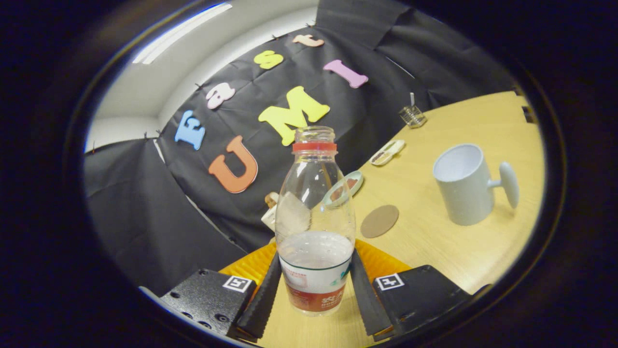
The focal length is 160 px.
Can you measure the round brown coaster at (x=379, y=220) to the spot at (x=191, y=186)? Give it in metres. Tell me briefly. approx 1.095 metres
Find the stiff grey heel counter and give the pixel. I can't see the stiff grey heel counter here.
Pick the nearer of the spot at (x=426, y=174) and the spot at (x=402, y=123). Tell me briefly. The nearer one is the spot at (x=426, y=174).
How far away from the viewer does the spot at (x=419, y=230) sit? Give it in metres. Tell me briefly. It's roughly 0.192 metres from the lens.
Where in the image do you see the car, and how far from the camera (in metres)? I can't tell, because I don't see any car.
